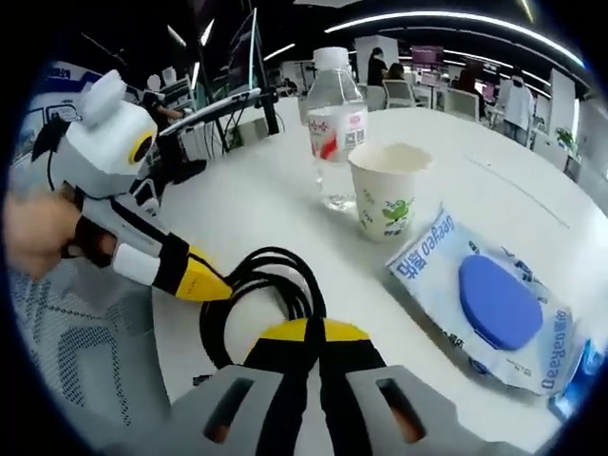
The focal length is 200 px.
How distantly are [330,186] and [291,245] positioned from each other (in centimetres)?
7.5

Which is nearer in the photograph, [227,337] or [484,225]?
[227,337]

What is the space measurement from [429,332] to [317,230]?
5.78 inches

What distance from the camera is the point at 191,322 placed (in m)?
0.146

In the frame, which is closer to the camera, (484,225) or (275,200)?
(484,225)

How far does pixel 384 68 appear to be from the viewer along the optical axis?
2145 millimetres

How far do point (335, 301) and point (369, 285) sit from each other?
0.031 m

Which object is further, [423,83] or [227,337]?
[423,83]

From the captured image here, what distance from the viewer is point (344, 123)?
159 mm

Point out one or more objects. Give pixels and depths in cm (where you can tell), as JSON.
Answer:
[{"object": "wipes pack", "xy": [489, 304]}, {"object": "water bottle", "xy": [336, 128]}, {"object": "table", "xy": [532, 204]}, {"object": "coiled cable", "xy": [257, 299]}, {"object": "paper cup", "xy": [388, 188], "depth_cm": 13.7}]

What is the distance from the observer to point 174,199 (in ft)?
1.127

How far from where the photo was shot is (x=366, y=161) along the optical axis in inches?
6.21

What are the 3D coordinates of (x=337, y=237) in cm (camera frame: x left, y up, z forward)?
(-2.5, -0.6, 20.2)

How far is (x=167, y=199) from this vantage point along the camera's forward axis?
1.159ft

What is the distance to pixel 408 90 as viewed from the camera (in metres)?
1.874

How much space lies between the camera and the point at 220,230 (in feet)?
0.782

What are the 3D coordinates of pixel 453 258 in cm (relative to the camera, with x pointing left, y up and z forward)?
(-12.6, -2.5, 14.7)

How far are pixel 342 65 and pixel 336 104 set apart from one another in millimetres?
43
